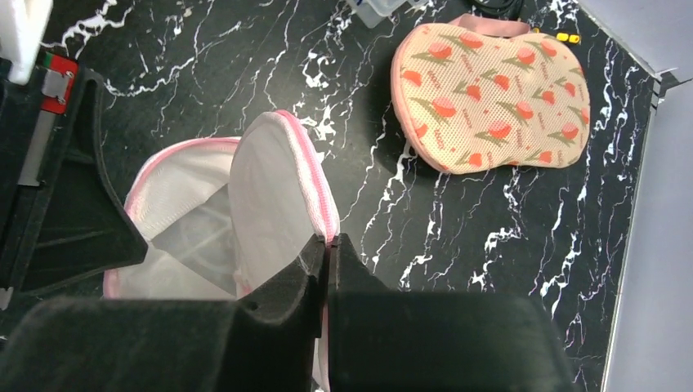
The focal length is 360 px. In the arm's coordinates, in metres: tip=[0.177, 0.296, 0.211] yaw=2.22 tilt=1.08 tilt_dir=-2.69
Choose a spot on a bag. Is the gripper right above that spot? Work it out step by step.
Bag: at (492, 95)
Going straight down, the gripper lands at: (263, 253)
Gap right in the image ≈ 0.245 m
Gap up in the image ≈ 0.178 m
Image right, in the arm's axes = (cos(yaw), sin(yaw)) = (cos(2.22), sin(2.22)) = (-0.605, 0.797)
Image up, in the arm's axes = (-sin(yaw), cos(yaw)) = (-0.797, -0.605)
Move = gap right × image right + gap up × image up = 0.245 × (-0.605, 0.797) + 0.178 × (-0.797, -0.605) = (-0.290, 0.088) m
Target = tip + move = (0.177, 0.296) + (-0.290, 0.088) = (-0.113, 0.384) m
Distance to move = √((-0.290)² + 0.088²) = 0.303 m
Lined up (within 0.02 m)? 0.303 ≥ 0.02, so no
